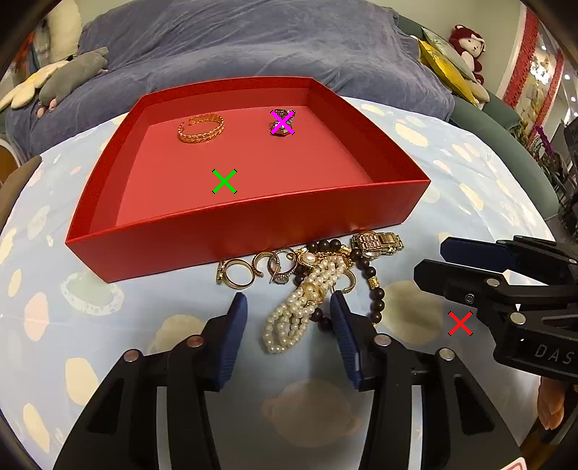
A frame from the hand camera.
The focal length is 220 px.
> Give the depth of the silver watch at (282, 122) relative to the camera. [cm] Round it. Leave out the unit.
24
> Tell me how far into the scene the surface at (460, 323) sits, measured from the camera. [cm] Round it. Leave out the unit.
13
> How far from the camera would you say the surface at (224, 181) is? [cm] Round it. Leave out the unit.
18
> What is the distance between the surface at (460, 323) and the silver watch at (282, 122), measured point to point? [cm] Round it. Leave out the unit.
27
